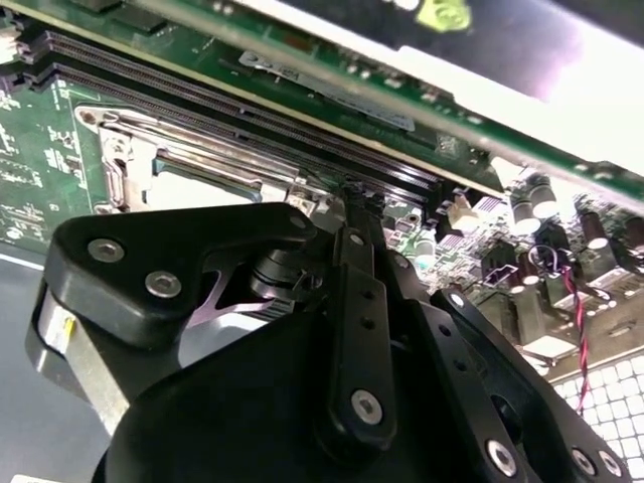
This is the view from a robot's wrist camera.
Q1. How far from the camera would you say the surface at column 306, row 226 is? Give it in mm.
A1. 117

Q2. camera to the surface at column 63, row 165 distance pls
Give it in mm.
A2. 166

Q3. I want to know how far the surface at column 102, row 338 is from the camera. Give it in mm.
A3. 70

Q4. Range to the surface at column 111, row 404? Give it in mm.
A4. 66

